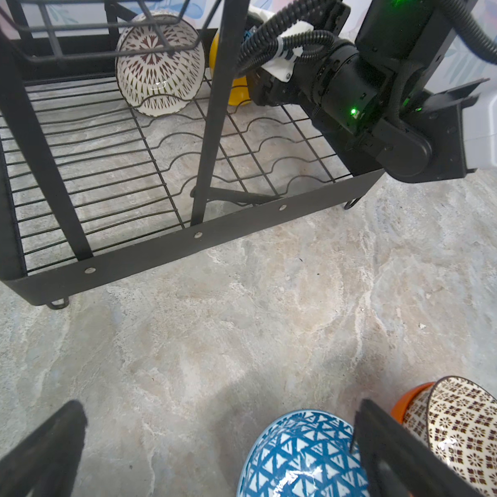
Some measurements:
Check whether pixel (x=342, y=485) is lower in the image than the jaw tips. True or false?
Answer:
True.
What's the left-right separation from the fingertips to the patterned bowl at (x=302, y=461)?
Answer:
7.1 centimetres to the right.
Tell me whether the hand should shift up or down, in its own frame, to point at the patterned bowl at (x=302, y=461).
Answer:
Down.
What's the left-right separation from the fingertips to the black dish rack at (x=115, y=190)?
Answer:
11.9 centimetres to the left.
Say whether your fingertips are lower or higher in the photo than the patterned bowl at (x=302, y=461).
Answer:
Higher.
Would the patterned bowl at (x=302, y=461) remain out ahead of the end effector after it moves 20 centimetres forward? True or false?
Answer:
False.
